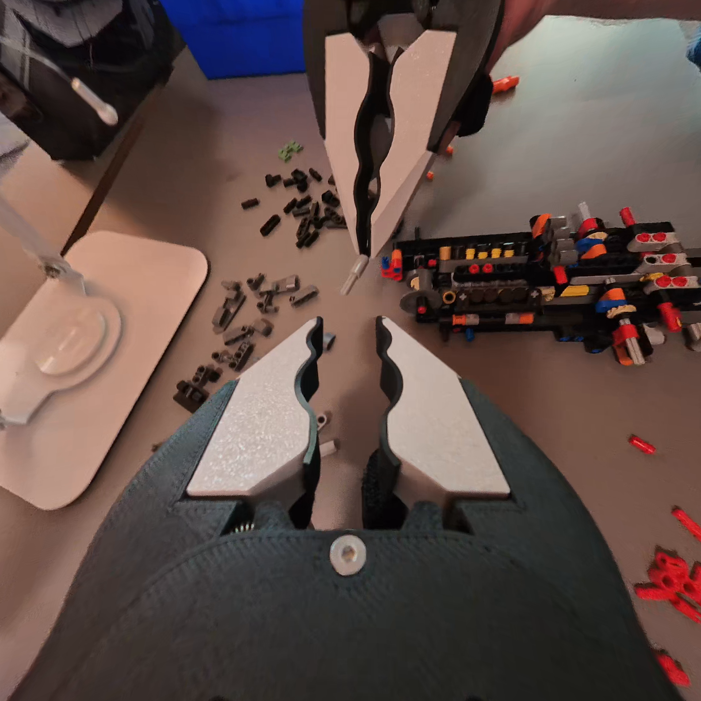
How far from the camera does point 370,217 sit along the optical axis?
0.17m

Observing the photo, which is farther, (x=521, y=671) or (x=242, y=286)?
(x=242, y=286)

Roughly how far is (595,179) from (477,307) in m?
0.17

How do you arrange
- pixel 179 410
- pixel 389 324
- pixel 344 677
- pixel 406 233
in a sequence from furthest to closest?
1. pixel 406 233
2. pixel 179 410
3. pixel 389 324
4. pixel 344 677

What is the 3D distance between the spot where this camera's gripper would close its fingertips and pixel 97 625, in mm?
127

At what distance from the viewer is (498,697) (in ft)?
0.12

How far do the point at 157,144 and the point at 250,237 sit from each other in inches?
8.30

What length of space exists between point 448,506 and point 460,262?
6.65 inches

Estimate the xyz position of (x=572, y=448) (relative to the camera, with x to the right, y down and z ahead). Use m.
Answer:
(0.129, 0.057, 0.171)

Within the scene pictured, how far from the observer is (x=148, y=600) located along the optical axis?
4.4 centimetres

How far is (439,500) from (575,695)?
30 millimetres

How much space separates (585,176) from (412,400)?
0.911 ft

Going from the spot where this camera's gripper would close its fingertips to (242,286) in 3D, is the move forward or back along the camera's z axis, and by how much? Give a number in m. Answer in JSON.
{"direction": "forward", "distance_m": 0.103}

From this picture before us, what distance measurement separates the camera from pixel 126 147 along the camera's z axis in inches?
14.13

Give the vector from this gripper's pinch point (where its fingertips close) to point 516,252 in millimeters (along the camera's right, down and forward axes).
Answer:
(108, -49, 40)

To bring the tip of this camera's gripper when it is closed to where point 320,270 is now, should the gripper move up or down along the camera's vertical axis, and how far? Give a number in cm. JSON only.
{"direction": "up", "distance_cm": 5.2}

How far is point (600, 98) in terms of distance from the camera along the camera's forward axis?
266 mm

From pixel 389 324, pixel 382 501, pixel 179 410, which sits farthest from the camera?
pixel 179 410

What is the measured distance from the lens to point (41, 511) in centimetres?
20.9

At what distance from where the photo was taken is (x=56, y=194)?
34.6cm

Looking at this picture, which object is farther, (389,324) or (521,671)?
(389,324)

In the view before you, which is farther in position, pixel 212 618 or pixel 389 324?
pixel 389 324

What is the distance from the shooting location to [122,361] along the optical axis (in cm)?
24.1

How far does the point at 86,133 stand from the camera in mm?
342

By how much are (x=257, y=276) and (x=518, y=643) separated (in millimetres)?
254

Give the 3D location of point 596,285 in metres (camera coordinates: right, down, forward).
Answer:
(0.162, -0.043, 0.194)

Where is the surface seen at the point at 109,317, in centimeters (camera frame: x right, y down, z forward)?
(-20.8, -2.9, 25.4)
